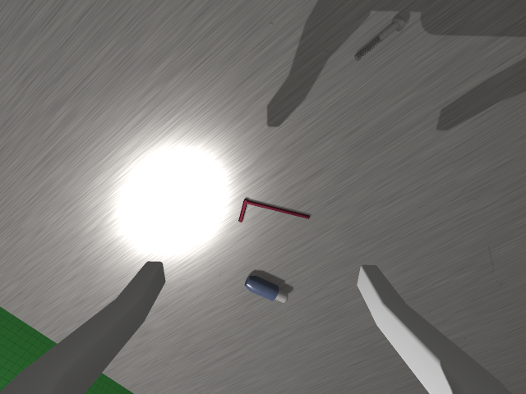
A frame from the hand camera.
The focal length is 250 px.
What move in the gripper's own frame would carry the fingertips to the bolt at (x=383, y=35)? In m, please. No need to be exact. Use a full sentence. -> Using the gripper's own axes, the move from the fingertips to the bolt at (x=383, y=35) is 0.08 m to the right, 0.12 m up and 0.10 m forward.
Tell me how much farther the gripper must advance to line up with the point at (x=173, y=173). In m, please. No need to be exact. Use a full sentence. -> Ignoring sideways offset, the point at (x=173, y=173) is ahead of the fingertips along the gripper's axis by 0.11 m.
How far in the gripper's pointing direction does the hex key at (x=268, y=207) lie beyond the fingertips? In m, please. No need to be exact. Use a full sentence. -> The fingertips would draw even with the hex key at (x=268, y=207) after a forward move of 0.11 m.
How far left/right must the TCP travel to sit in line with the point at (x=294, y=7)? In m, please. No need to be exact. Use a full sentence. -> Measured left/right from the fingertips, the point at (x=294, y=7) sits 0.02 m to the right.
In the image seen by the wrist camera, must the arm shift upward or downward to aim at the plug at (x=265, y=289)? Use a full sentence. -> The gripper, to aim squarely at the plug at (x=265, y=289), must move in the image down.
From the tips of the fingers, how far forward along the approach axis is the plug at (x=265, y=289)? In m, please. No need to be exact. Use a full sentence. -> Only counting the approach direction, the plug at (x=265, y=289) is forward of the fingertip plane by 0.10 m.
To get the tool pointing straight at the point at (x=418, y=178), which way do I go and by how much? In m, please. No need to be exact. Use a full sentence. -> To point right at the point at (x=418, y=178), I need to shift 0.14 m to the right and 0.02 m up.
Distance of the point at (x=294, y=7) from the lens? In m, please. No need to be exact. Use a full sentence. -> Measured from the camera, the point at (x=294, y=7) is 0.17 m away.
